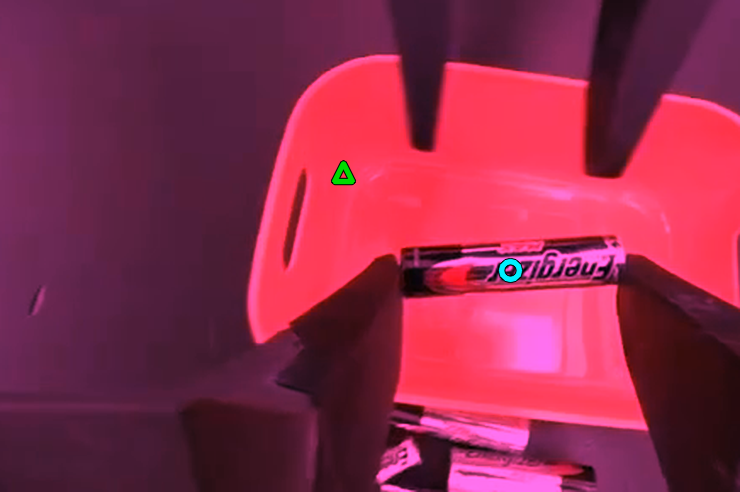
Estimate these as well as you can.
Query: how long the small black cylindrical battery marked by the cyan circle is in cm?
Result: approx. 4.3 cm
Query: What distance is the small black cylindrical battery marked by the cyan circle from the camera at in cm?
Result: approx. 10.5 cm
